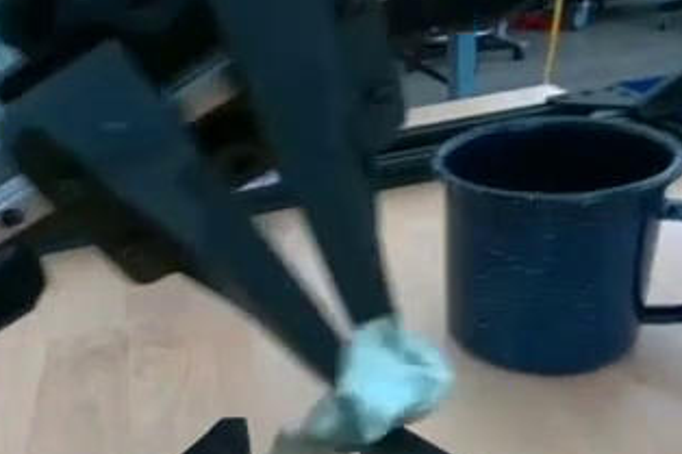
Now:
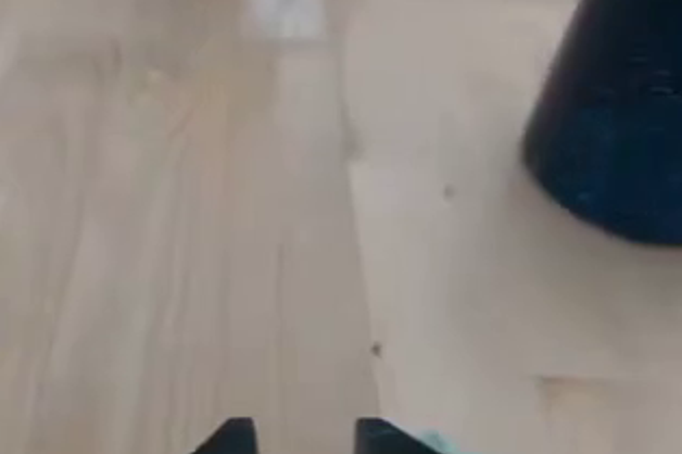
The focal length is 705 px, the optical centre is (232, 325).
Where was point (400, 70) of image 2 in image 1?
hidden
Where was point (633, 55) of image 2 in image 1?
[491, 251]
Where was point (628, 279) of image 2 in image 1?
[558, 406]
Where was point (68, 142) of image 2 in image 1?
[101, 417]
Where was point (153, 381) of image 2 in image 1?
out of view
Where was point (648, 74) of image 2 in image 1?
[506, 261]
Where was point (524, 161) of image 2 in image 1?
[454, 341]
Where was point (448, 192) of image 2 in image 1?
hidden
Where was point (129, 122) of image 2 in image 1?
[144, 390]
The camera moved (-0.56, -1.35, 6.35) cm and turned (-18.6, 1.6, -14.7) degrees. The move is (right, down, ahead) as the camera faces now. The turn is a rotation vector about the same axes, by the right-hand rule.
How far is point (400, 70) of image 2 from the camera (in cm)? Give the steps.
In image 1: hidden, so can't triangulate
Depth ≈ 31.3 cm
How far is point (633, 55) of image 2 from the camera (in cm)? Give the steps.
In image 1: (491, 251)
Lens distortion: small
With the camera's turn undone = (491, 251) rotated by (18.6, -1.6, 14.7) degrees = (529, 81)
Shift in x = 529 − 633 = -104 px
Pixels from centre = 529 − 232 = 297 px
Depth = (focal length × move right − pixels from centre × move ahead) / shift = (705 × (-0.56) − 297 × 6.35) / (-104) = (-394.8 − 1885.95) / (-104) = -2280.75 / (-104) = 21.9 cm
